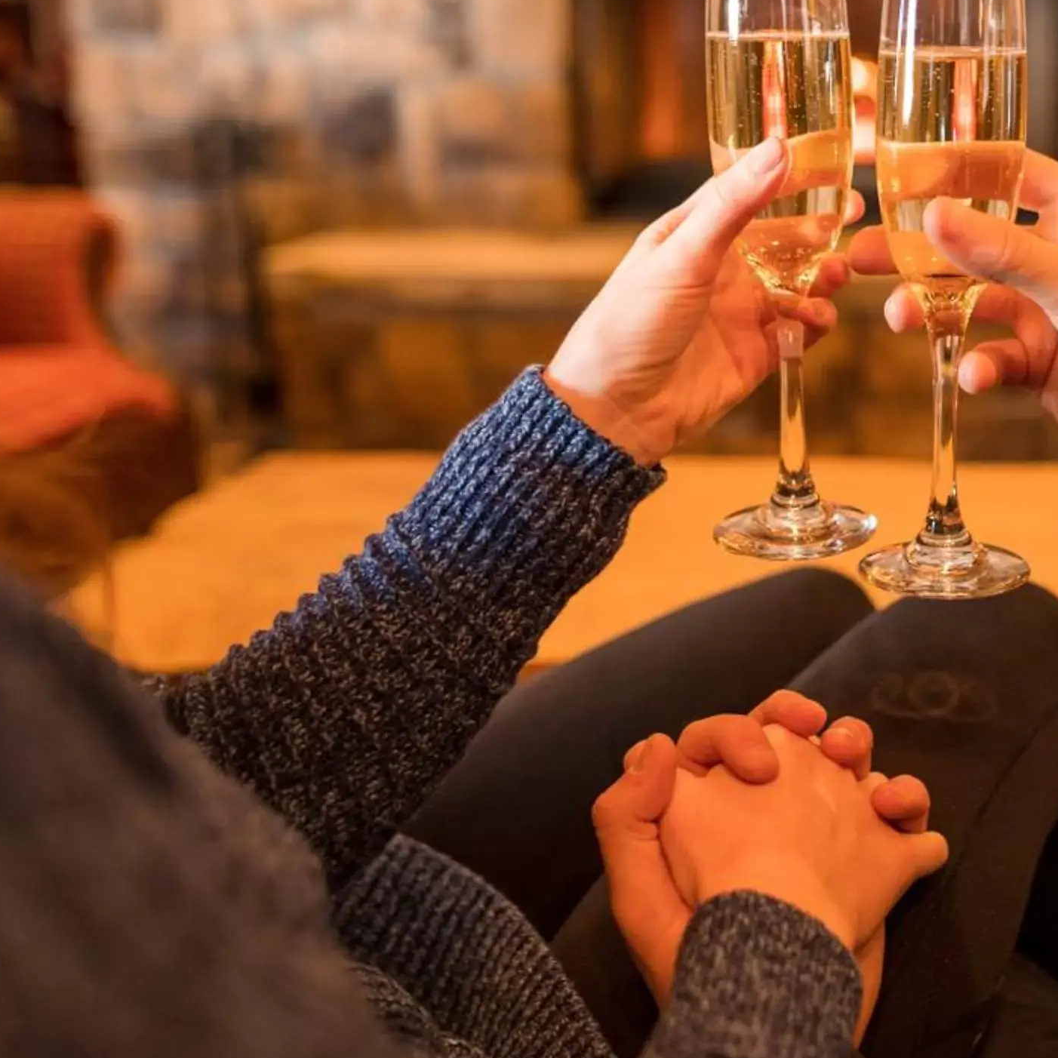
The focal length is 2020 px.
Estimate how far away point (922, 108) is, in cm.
68.0
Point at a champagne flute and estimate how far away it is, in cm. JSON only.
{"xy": [964, 165], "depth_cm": 68.1}
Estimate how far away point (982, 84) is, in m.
0.681
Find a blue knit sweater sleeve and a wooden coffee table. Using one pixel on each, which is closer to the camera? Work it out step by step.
Blue knit sweater sleeve: pixel (418, 628), depth: about 65.8 cm
Wooden coffee table: pixel (658, 562), depth: about 125.2 cm
Compare the depths: 65.8 < 125.2
Closer to the camera: blue knit sweater sleeve
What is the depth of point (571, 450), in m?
0.672
